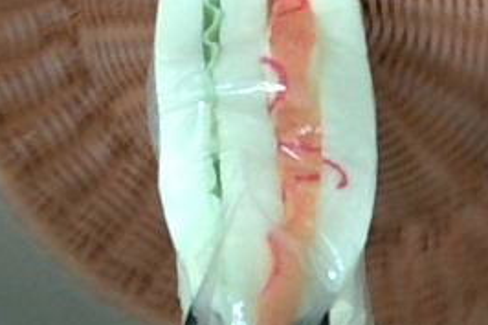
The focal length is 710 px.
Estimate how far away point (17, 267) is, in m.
0.37
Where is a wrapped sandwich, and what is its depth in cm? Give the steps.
Pixel: (266, 109)
Edge pixels: (163, 209), (372, 197)
Size in the image = √((372 - 163)² + (209 - 197)²) = 209 px
Actual size ≈ 4.4 cm
Depth = focal length × actual size / size in the image = 710 × 4.4 / 209 = 14.9 cm
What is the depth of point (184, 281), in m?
0.14
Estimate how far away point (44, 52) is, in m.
0.32
